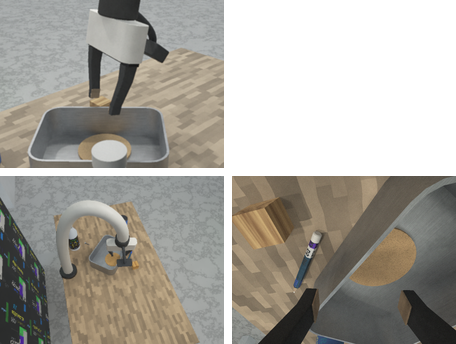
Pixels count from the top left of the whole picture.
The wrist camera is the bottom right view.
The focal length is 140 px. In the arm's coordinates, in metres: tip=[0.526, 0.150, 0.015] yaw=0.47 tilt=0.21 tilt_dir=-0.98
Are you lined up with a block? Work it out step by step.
Block: at (264, 223)
Going straight down, the gripper lands at: (354, 251)
Gap right in the image ≈ -0.076 m
Gap up in the image ≈ 0.044 m
Image right, in the arm's axes = (cos(yaw), sin(yaw)) = (cos(0.47), sin(0.47)) = (0.892, 0.453)
Image up, in the arm's axes = (-sin(yaw), cos(yaw)) = (-0.453, 0.892)
Move = gap right · image right + gap up · image up = -0.076 · (0.892, 0.453) + 0.044 · (-0.453, 0.892) = (-0.088, 0.005) m
Goal = tip + move = (0.526, 0.150) + (-0.088, 0.005) = (0.438, 0.155) m
Length of the move = √((-0.088)² + 0.005²) = 0.088 m
Lined up (within 0.02 m)? 0.088 ≥ 0.02, so no
